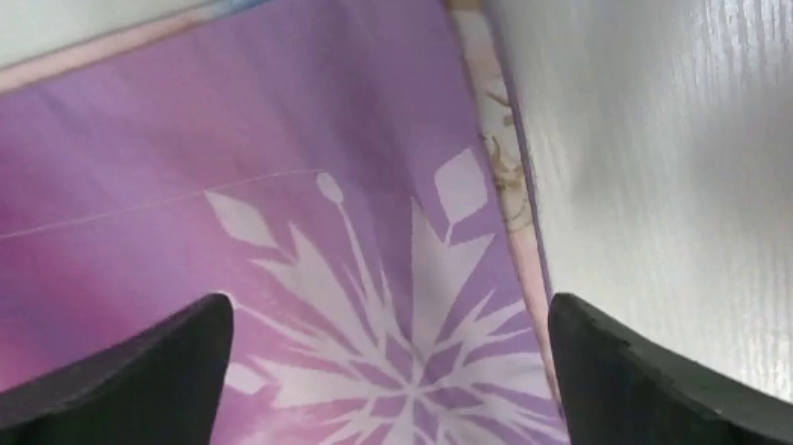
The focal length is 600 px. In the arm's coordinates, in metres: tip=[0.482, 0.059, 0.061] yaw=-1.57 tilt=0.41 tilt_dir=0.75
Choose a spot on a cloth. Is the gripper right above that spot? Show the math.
Cloth: pixel (280, 155)
Where the gripper would land: (427, 218)
Gap right in the picture: about -0.046 m
Gap up in the picture: about 0.016 m
Picture right, in the arm's axes = (cos(yaw), sin(yaw)) = (cos(-1.57), sin(-1.57)) = (0.001, -1.000)
Picture up, in the arm's axes = (-sin(yaw), cos(yaw)) = (1.000, 0.001)
Move = gap right * picture right + gap up * picture up = -0.046 * (0.001, -1.000) + 0.016 * (1.000, 0.001) = (0.016, 0.046) m
Goal = tip + move = (0.482, 0.059) + (0.016, 0.046) = (0.498, 0.105) m
Length of the move = sqrt(0.016^2 + 0.046^2) = 0.049 m
Lined up (within 0.02 m)? 0.049 >= 0.02, so no
